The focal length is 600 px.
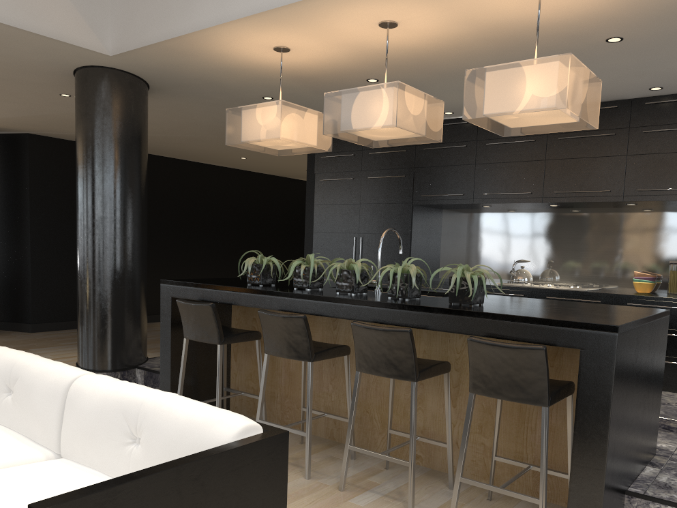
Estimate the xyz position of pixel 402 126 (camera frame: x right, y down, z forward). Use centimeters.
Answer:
(37, -73, 357)

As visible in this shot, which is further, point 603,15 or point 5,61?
point 5,61

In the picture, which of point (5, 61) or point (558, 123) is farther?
point (5, 61)

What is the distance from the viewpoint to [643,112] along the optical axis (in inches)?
209

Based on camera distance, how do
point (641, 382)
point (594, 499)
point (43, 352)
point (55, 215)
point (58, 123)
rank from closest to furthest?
1. point (594, 499)
2. point (641, 382)
3. point (43, 352)
4. point (58, 123)
5. point (55, 215)

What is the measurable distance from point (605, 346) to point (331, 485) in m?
1.70

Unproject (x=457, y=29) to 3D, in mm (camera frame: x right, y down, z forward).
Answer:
(750, -1400, 3938)

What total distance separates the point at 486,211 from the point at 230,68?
10.9ft

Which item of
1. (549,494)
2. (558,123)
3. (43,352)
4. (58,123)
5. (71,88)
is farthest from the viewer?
(58,123)

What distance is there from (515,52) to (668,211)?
8.47ft

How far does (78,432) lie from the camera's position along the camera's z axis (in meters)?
2.24

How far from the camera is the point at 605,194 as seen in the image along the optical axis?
5.47 metres

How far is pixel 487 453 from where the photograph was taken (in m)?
3.41

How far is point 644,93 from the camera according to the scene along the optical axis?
5.22 metres

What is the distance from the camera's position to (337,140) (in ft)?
24.1

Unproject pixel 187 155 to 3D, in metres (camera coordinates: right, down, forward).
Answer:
(-2.44, -1.57, 9.95)

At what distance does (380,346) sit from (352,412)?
17.6 inches

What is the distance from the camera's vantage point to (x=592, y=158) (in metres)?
5.55

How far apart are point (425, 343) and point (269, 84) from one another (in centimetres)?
289

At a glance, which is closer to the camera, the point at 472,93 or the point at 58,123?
the point at 472,93

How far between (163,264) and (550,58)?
8.22 metres

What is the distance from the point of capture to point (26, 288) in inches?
331

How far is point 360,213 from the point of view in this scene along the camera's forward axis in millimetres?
7125
